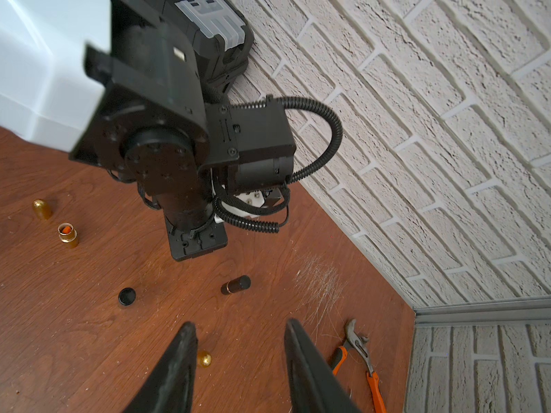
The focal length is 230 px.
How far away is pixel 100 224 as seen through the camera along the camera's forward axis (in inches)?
13.32

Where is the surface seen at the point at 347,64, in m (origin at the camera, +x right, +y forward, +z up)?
(0.140, 0.486, 0.265)

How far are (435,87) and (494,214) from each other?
0.263 metres

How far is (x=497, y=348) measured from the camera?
574 mm

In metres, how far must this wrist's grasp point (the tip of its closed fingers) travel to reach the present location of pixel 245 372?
0.365

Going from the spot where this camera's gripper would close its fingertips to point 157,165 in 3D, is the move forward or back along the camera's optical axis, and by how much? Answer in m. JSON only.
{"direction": "forward", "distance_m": 0.033}

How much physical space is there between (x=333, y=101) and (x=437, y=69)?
179 mm

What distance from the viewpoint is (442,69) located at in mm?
430

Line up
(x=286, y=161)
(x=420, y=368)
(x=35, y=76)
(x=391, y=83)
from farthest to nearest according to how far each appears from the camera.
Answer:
(x=420, y=368) → (x=391, y=83) → (x=286, y=161) → (x=35, y=76)

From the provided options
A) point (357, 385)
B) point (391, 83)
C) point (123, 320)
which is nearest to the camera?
point (123, 320)

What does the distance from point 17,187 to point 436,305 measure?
0.949 metres

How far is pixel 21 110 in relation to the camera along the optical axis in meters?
0.071

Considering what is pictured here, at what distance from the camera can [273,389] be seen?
0.407m

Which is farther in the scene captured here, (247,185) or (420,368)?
(420,368)

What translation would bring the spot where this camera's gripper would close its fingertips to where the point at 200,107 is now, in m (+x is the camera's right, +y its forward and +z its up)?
(-0.031, 0.034, 0.103)

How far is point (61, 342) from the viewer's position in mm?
267

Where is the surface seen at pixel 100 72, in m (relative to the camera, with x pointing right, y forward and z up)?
(-0.071, 0.085, 0.051)

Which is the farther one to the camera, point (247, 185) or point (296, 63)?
point (296, 63)

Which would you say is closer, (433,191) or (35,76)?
(35,76)

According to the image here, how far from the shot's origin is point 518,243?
528 millimetres

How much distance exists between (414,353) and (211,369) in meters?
0.579

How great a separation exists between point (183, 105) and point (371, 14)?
1.511ft

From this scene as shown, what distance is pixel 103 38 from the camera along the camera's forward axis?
89 mm

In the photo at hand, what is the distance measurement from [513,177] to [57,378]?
29.82 inches

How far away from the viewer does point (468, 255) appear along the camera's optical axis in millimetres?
589

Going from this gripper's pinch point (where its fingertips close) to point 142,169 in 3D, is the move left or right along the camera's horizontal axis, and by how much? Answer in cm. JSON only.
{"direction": "left", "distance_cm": 6.6}

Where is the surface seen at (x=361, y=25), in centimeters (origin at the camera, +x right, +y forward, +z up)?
(15.2, 44.3, 30.6)
